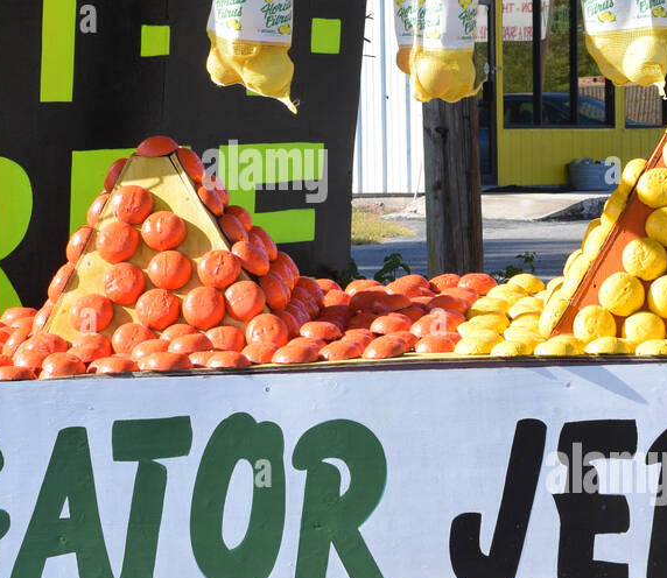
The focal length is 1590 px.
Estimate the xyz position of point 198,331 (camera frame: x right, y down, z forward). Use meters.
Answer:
(-0.45, 0.14, 5.32)

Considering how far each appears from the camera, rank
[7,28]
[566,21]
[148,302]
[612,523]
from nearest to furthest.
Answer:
[612,523]
[148,302]
[7,28]
[566,21]

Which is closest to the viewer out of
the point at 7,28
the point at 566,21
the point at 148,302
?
the point at 148,302

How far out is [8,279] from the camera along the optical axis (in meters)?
8.20

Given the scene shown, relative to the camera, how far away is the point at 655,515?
4.52 metres

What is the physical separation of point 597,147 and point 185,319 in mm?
19003

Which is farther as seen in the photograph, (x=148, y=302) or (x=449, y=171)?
(x=449, y=171)

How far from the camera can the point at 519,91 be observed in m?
22.6

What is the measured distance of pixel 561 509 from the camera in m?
4.54

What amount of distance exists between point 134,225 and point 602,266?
1632 millimetres

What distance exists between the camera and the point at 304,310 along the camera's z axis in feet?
18.4

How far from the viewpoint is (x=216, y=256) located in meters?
5.42

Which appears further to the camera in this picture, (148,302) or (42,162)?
(42,162)

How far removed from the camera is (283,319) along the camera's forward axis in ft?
17.5

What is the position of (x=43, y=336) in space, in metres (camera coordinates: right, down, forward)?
(-0.98, 0.16, 5.32)

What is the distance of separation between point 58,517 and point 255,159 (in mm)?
5504

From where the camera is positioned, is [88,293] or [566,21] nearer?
[88,293]

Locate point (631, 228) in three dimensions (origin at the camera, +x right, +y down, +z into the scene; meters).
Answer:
(0.93, -0.19, 4.99)

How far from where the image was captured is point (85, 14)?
27.7ft

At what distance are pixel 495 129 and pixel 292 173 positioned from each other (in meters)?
12.5

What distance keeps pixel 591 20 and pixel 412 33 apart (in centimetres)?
66

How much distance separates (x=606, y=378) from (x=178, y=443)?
1.23 meters

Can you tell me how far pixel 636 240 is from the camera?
4.96 meters
